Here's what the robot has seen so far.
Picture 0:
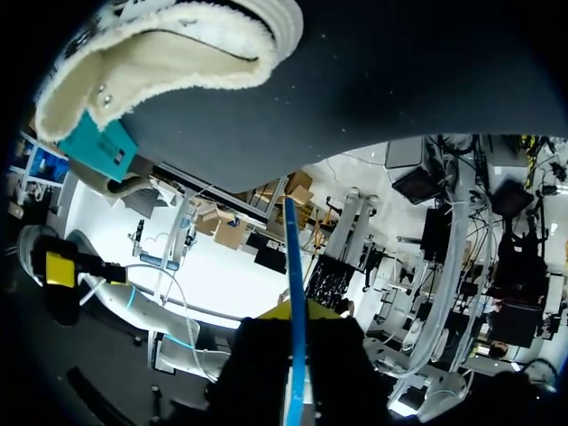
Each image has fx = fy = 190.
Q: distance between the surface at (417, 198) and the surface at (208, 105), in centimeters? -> 103.4 cm
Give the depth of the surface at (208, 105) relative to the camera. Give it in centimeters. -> Maybe 20.9 cm.
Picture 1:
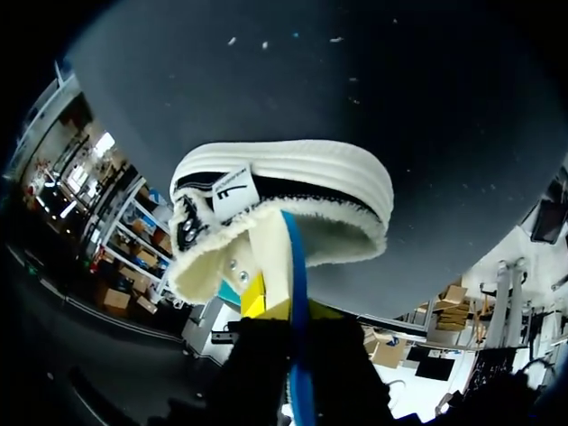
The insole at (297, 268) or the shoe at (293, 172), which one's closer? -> That's the insole.
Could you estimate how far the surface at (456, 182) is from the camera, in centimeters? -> 8.3 cm, roughly.
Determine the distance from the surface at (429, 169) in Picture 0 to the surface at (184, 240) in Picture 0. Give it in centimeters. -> They're about 197.1 cm apart.
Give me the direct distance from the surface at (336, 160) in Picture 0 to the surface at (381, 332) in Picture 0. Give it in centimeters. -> roughly 495.4 cm
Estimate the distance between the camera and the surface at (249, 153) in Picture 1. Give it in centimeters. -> It's 14.0 cm away.
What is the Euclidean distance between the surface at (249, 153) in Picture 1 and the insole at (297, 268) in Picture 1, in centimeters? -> approx 9.4 cm
